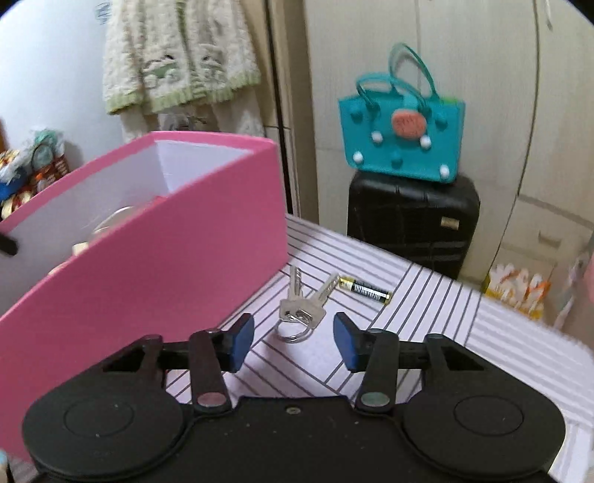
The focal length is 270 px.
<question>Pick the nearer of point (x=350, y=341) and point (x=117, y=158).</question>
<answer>That's point (x=350, y=341).</answer>
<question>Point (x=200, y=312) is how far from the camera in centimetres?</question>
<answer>18.1 cm from the camera.</answer>
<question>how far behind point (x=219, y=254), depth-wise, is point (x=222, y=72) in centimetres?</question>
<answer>Something like 66.2 cm.</answer>
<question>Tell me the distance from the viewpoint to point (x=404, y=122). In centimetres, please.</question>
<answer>Around 53.8 cm.</answer>
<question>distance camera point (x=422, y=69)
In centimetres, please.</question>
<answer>Maybe 58.1 cm.</answer>
